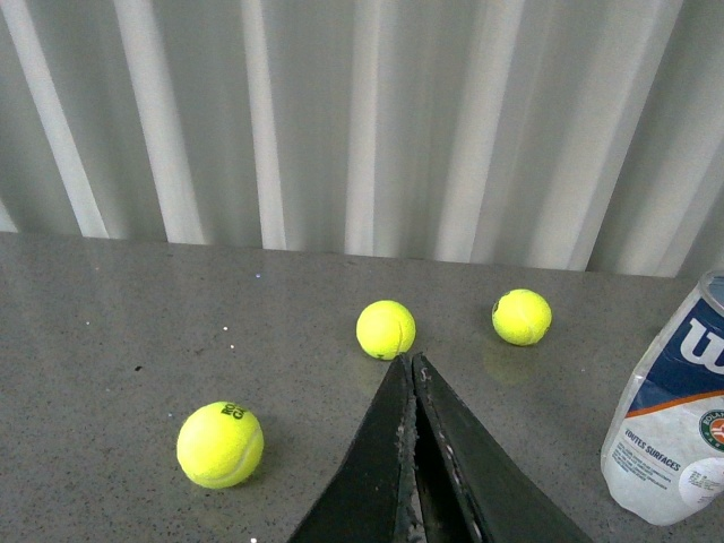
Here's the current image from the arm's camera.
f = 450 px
Operator: where is the tennis ball near (220, 446) relative to the can near (662, 453) in camera left/right, up/down, forward/back terms? I need it in meters. Count right and down and forward as positive.
Robot: -0.336, -0.002, 0.011
Operator: Hey, can you tell me if the tennis ball is narrower than 0.034 meters? Reply YES or NO.
Robot: NO
